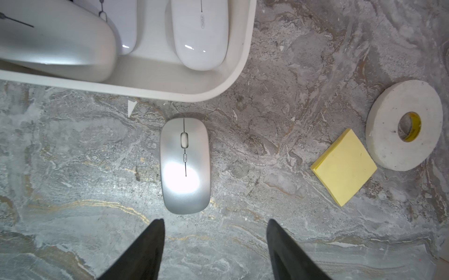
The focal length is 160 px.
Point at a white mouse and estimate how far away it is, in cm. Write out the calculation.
Pixel: (200, 18)
Edges: (173, 35), (228, 35)
Apparent size = 228 − 173 = 55 px
Physical size ≈ 5.5 cm
Distance from the camera = focal length × physical size ÷ apparent size = 160 × 5.5 ÷ 55 = 16.0 cm
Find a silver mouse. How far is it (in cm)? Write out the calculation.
Pixel: (184, 139)
Edges: (182, 117), (187, 213)
Apparent size = √((187 − 182)² + (213 − 117)²) = 96 px
Physical size ≈ 10.7 cm
Distance from the camera = focal length × physical size ÷ apparent size = 160 × 10.7 ÷ 96 = 17.8 cm
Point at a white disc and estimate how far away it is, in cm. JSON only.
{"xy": [396, 158], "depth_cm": 23.2}
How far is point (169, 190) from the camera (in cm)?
17.6
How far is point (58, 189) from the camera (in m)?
0.181
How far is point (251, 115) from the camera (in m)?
0.204
